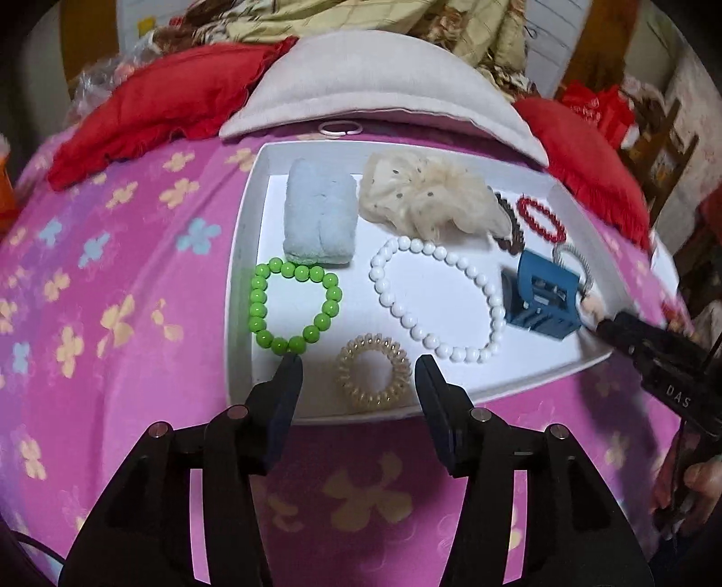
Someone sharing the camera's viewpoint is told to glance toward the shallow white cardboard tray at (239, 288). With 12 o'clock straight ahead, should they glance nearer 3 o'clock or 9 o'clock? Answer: 9 o'clock
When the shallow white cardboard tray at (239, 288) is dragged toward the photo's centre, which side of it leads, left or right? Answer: right
